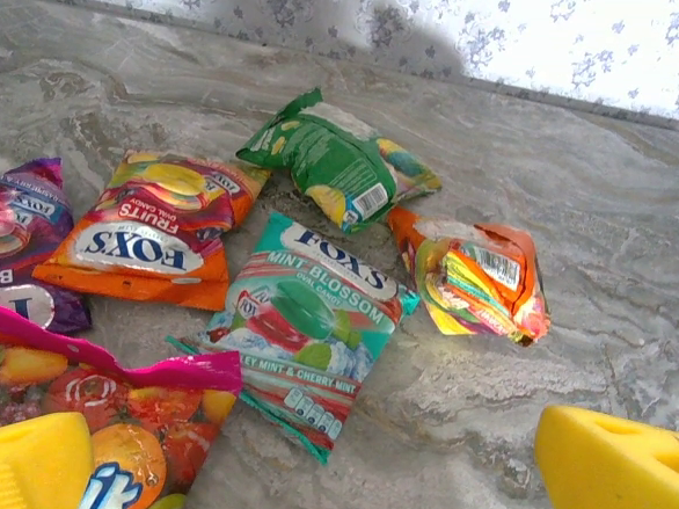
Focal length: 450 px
Operator: Is it true or false that the crumpled orange-striped packet at x=476, y=277 lies on the side of the orange packet at x=158, y=231 opposite the right?
Robot: False
Operator: If your eyes travel up the frame, which of the teal packet at x=308, y=329 or the orange packet at x=158, y=231 is the final one they meet?
Robot: The orange packet
Operator: Suppose wrapping paper unrolled sideways across the frame reached the crumpled orange-striped packet at x=476, y=277 first and the orange packet at x=158, y=231 second. Which edge, left or right, did it start at?
Robot: Right
Operator: Splitting the image down the middle and listing items per half, on which half's list, right or left, does the large pink bag at x=53, y=399 appear?
Robot: Left
Operator: If the camera panned left, would the large pink bag at x=53, y=399's distance from the centre of the view grow?
Robot: No
